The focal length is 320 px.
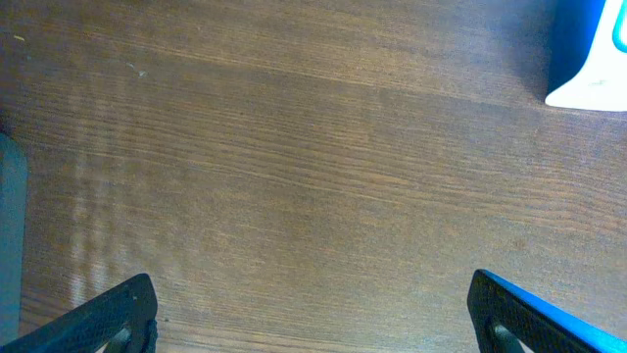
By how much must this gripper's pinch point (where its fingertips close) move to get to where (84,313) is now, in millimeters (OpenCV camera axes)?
(-49, -4, -26)

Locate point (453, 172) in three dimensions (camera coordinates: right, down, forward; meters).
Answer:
(0.128, -0.004, 0.292)

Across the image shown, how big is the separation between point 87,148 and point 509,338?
1.149 ft

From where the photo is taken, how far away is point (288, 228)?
0.961 ft

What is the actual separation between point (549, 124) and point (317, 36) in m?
0.23

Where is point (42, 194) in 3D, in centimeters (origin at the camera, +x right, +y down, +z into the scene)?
(-25.7, 1.7, 29.7)

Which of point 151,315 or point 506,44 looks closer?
point 151,315

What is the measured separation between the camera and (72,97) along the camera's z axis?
0.30m

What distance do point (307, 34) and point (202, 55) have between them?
0.10 metres

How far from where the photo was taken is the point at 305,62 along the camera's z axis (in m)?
0.30

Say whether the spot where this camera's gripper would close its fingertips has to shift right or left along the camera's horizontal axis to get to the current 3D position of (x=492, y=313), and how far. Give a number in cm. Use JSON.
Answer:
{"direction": "right", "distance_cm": 4.8}

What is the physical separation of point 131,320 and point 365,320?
0.24 m

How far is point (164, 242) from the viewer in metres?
0.29

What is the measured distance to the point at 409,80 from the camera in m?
0.30

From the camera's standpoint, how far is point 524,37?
0.973ft

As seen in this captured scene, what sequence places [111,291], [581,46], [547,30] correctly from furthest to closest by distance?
1. [547,30]
2. [581,46]
3. [111,291]

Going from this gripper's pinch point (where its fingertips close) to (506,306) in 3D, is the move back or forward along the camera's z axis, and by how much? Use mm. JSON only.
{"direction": "back", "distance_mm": 18}

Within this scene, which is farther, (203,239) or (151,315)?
(203,239)

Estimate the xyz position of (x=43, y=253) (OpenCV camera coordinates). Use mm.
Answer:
(-254, 72, 295)

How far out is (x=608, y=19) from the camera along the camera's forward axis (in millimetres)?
225

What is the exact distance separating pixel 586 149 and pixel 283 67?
0.29 m

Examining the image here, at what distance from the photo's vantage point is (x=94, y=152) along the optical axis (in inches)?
11.76

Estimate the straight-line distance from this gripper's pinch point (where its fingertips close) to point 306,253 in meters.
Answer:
0.20

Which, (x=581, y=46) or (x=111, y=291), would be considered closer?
(x=111, y=291)

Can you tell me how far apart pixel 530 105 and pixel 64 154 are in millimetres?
441

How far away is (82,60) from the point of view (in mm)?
303

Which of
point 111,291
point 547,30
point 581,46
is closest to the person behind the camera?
point 111,291
